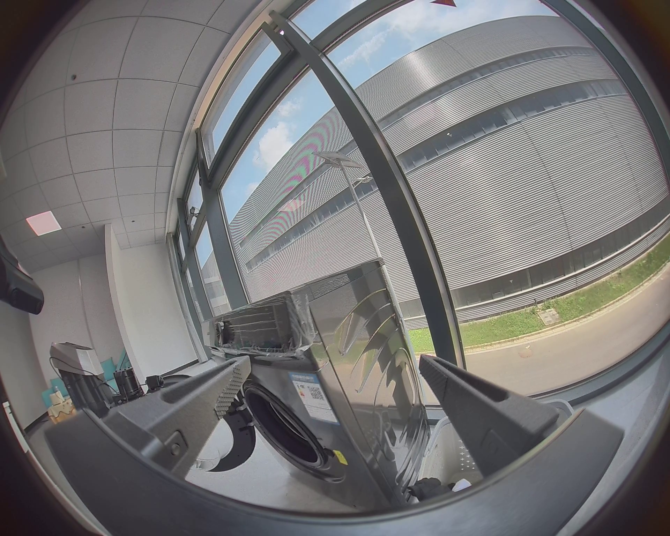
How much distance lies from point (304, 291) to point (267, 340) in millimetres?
96

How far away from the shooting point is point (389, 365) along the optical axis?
396mm

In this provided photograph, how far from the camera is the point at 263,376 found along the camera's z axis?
30.3 centimetres

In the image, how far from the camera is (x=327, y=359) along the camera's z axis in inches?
10.32

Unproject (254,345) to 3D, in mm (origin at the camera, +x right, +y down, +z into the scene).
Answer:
(-136, 134, 277)

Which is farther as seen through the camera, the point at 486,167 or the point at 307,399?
the point at 486,167

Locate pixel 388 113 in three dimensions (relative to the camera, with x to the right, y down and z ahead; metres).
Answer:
(0.200, -0.574, 0.536)

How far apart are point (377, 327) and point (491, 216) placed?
1.626 feet

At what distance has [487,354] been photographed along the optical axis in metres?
0.511

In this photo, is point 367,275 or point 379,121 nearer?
point 367,275

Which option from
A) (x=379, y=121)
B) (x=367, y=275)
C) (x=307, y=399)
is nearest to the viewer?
(x=307, y=399)

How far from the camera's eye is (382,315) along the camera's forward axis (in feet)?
1.369

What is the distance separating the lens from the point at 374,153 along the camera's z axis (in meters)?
0.506

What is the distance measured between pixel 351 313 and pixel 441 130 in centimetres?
64.2

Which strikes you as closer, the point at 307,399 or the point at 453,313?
the point at 307,399

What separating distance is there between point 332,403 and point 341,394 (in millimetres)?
22

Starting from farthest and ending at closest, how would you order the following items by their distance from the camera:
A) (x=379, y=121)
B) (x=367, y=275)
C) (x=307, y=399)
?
(x=379, y=121) → (x=367, y=275) → (x=307, y=399)

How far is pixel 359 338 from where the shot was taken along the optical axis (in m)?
0.334

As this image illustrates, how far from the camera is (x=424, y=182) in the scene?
54.2cm

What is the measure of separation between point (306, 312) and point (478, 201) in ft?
1.971

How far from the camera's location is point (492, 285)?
1.573 feet

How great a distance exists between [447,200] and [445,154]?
0.157m

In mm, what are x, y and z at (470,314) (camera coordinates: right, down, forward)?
(473, 166, 534)
